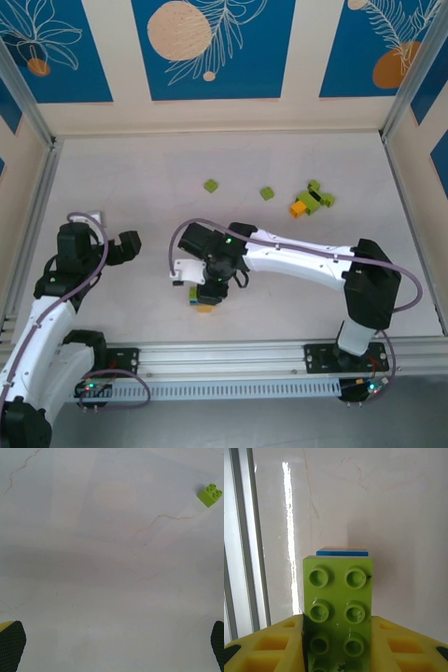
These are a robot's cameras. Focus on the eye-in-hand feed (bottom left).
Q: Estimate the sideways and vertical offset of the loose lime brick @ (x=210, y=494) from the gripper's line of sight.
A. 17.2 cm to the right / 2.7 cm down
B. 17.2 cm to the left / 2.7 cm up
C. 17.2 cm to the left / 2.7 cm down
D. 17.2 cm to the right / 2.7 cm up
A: D.
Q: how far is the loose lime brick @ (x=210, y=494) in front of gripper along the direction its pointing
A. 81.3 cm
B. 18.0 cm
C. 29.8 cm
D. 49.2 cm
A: C.
